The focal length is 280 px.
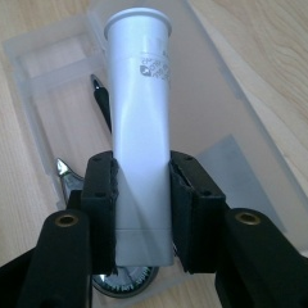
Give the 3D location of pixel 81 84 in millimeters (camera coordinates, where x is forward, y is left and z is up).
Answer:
(222, 59, 57)

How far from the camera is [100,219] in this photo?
0.07 m

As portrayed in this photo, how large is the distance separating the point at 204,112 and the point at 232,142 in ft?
0.10

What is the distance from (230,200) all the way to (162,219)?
0.403 ft

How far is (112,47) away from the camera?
0.354 feet

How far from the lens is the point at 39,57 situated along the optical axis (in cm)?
22.5

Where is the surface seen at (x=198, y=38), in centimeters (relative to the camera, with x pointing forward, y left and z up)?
(24.3, -3.7, 9.8)

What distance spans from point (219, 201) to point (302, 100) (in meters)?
0.19

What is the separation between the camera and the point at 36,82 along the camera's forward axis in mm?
218

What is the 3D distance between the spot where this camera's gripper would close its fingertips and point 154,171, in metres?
0.02

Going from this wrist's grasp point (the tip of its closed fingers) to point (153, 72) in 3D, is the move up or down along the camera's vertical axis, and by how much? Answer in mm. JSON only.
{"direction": "up", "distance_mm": 36}

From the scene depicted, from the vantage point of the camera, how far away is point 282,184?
21.2 cm

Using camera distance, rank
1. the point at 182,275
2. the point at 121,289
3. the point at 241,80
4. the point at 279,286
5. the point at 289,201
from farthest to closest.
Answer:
the point at 241,80, the point at 289,201, the point at 182,275, the point at 121,289, the point at 279,286

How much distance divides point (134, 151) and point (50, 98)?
0.15 metres

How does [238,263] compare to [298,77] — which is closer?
[238,263]

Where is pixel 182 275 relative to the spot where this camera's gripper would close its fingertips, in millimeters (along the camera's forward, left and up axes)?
(76, -25, -74)

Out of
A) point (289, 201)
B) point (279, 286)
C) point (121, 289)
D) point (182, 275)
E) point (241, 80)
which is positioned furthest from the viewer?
point (241, 80)

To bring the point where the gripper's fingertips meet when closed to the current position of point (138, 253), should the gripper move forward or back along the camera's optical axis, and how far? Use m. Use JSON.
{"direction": "back", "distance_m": 0.021}

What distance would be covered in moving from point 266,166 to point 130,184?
15.0 cm

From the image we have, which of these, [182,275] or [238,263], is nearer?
[238,263]

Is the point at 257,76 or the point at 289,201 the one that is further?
the point at 257,76

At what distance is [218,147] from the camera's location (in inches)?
8.50

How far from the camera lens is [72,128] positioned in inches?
8.28

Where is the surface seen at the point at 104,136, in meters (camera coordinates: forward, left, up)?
(0.211, 0.038, 0.013)

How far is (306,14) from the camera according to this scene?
25.7 centimetres

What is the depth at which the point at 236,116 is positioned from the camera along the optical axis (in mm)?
224

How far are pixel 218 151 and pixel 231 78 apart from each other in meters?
0.06
